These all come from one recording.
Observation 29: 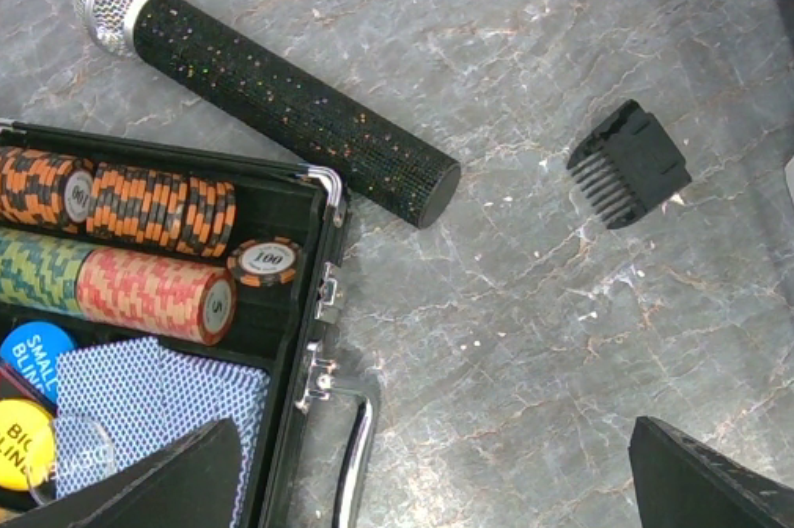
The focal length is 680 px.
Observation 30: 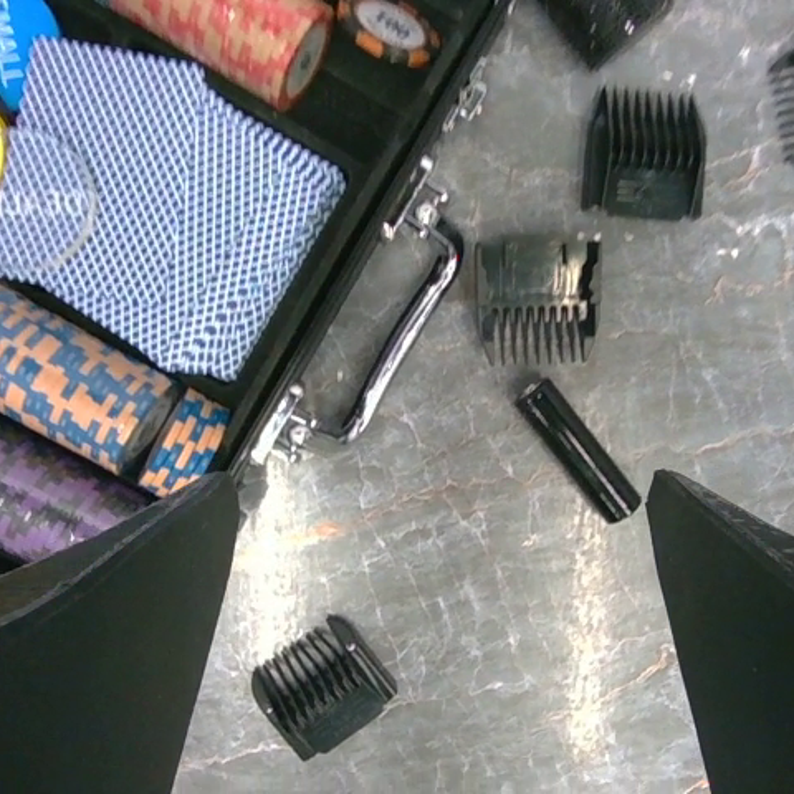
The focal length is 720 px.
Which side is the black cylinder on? Right
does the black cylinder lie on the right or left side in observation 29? Left
